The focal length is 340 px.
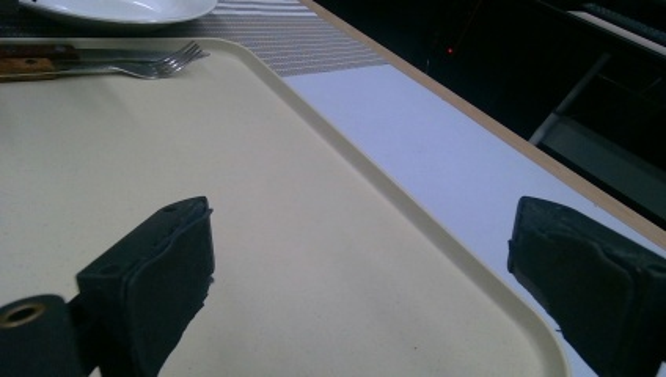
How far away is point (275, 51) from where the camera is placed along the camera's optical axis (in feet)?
1.276

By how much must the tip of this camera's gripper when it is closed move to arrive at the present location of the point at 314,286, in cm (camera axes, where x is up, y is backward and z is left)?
(-4.6, -7.0, 1.8)

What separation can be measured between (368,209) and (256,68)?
184 mm

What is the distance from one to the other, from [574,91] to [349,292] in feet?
5.281

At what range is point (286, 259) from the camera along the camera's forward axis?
0.189 m

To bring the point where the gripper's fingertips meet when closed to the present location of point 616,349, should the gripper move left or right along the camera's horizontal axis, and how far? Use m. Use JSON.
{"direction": "right", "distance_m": 0.040}

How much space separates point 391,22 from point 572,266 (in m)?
1.819

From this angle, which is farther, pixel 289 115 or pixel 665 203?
pixel 665 203

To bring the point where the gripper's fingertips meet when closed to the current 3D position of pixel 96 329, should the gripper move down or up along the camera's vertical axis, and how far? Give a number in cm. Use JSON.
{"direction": "down", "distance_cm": 1.8}

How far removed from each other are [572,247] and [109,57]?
32.6 centimetres

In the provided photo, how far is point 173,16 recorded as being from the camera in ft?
1.068

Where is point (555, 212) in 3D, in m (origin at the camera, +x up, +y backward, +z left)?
(-0.005, -0.076, -0.050)

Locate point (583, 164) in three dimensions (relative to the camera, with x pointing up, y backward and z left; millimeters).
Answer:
(105, -1472, -1091)

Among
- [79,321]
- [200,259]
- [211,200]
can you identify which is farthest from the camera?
[211,200]

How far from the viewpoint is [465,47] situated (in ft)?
5.679

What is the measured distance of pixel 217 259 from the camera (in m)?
0.176

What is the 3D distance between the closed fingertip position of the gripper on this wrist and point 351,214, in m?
0.117

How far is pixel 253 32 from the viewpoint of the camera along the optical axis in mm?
409

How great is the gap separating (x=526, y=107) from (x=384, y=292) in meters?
1.643

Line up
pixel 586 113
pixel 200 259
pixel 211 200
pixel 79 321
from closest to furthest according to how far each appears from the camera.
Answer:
pixel 79 321 < pixel 200 259 < pixel 211 200 < pixel 586 113

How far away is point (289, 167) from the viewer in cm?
24.5

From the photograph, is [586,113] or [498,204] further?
[586,113]

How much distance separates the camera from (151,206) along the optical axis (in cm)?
18.8

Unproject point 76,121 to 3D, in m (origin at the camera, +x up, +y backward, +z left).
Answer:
(0.042, -0.216, 0.163)

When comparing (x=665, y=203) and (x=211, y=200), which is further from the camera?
(x=665, y=203)

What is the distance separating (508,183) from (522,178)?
0.087ft

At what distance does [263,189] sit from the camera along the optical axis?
0.222 meters
